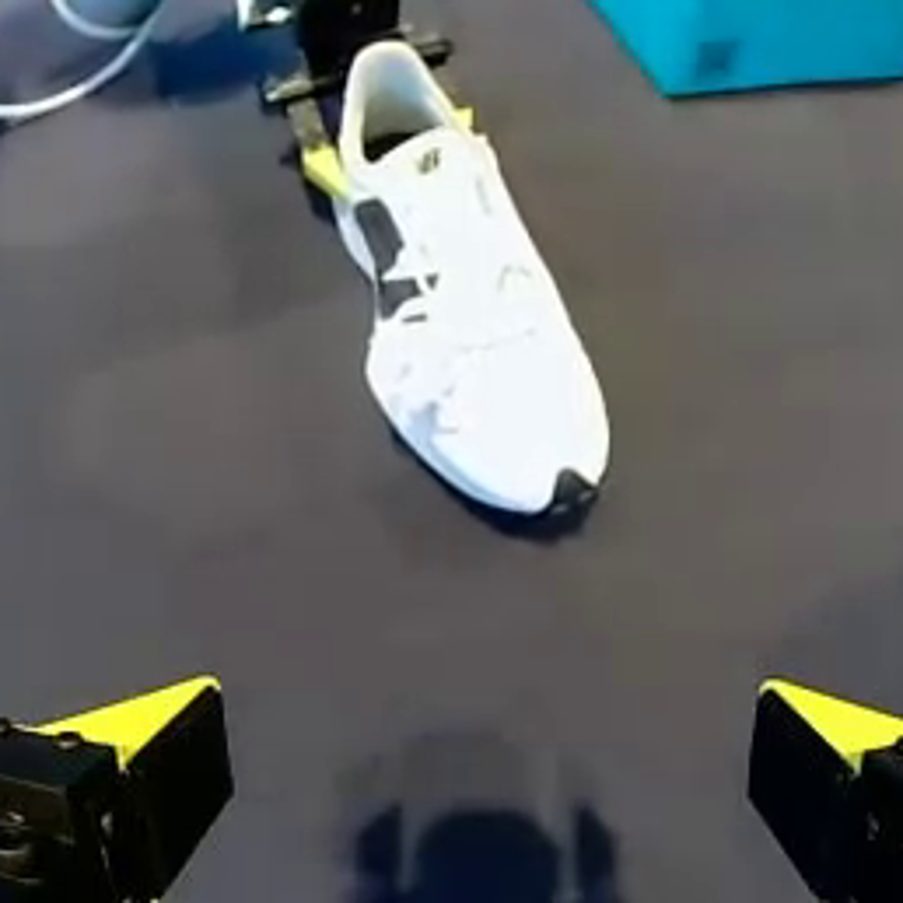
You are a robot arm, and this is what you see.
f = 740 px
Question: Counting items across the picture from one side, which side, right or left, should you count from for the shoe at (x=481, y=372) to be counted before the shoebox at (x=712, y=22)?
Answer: Left

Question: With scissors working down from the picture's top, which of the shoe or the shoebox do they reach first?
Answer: The shoebox

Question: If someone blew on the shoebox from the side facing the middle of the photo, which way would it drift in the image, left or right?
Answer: Right

